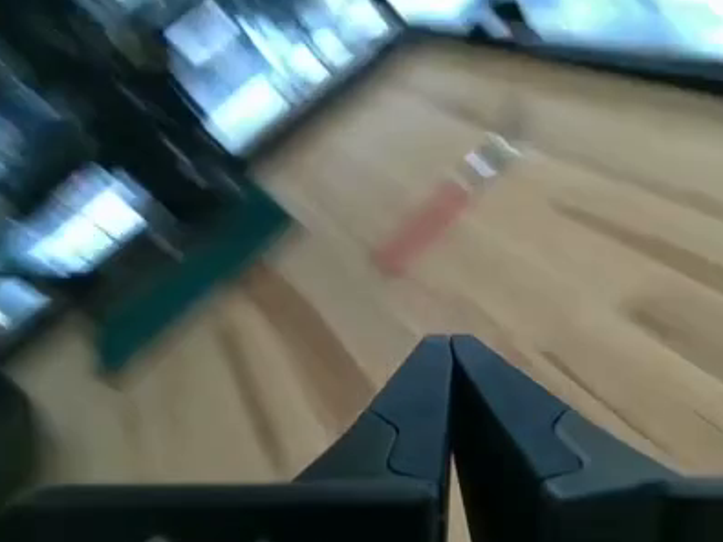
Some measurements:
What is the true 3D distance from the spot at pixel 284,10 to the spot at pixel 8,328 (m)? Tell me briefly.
I'd say 2.952 meters.

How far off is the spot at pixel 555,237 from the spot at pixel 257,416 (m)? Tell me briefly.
That's roughly 0.252 meters.

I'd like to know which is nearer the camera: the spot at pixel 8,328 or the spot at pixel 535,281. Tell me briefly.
That's the spot at pixel 535,281.

